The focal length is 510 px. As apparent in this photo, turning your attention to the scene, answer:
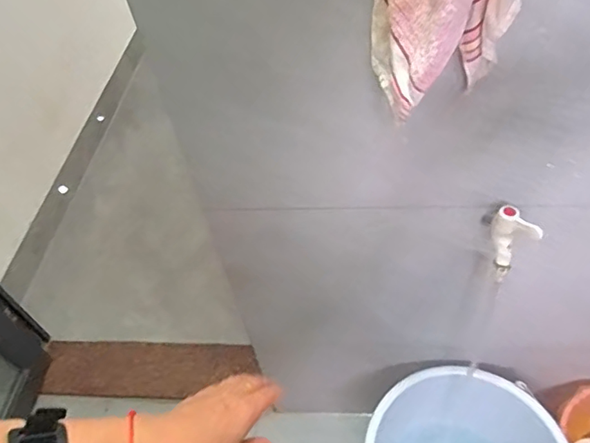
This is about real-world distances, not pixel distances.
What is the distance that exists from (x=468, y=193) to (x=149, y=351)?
1.077 m

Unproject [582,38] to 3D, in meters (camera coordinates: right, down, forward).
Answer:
(0.272, -0.173, 0.487)

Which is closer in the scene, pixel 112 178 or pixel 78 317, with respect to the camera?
pixel 78 317

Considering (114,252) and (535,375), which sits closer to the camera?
(535,375)

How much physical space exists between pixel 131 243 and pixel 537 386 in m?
1.208

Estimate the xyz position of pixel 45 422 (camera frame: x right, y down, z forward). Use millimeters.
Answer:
(-174, 140, 358)

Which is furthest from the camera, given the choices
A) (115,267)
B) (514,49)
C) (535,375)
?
(115,267)

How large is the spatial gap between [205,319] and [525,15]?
45.66 inches

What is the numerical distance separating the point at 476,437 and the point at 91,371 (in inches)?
39.54

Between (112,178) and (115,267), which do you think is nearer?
(115,267)

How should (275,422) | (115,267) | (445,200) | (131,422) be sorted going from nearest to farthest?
(131,422) → (445,200) → (275,422) → (115,267)

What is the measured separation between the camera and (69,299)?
151.0 centimetres

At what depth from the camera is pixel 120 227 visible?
1674 mm

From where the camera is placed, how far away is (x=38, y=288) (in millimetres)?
1534

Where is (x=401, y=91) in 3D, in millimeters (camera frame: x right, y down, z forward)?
(89, -109, 431)

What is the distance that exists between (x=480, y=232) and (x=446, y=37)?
0.394 metres

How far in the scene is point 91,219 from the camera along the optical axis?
1.688m

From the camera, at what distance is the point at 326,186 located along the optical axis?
2.172ft

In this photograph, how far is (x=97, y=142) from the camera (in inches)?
79.36

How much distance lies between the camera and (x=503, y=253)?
648 mm

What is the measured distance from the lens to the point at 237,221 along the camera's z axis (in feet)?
2.417

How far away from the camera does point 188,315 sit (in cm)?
146.0

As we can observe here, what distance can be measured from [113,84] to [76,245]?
27.61 inches
